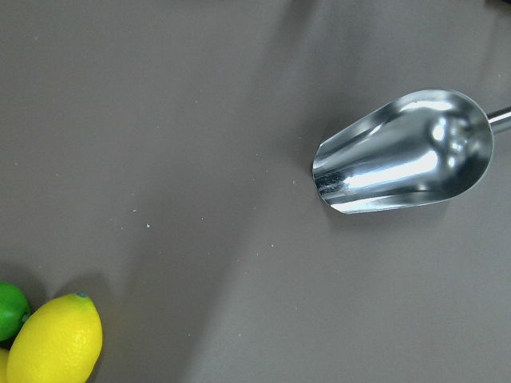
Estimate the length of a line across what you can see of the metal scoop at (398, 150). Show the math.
Real span ≈ 15.5 cm
Edge pixels: (313, 165), (493, 135)
Span in the image = √((493 - 313)² + (165 - 135)²) = 182 px
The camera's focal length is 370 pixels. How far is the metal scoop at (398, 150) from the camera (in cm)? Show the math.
Distance = focal length · real span / span in the image = 370 · 15.5 / 182 = 31.5 cm
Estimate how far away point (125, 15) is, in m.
0.364
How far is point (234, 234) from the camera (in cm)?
34.6
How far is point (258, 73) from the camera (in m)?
0.358
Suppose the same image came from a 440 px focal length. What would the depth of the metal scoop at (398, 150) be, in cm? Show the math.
Distance = focal length · real span / span in the image = 440 · 15.5 / 182 = 37.5 cm
